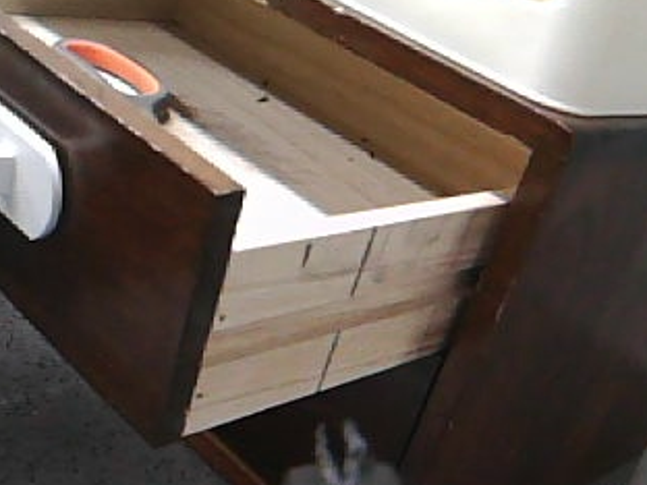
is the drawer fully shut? no, it's pulled open.
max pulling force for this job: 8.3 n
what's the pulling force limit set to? the pulling force limit is 8.3 n.
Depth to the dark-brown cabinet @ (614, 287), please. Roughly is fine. 16in
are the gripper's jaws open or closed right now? slightly open
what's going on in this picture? a dark brown wooden cabinet has its drawer pulled open, with something with an orange and grey loop handle lying inside.
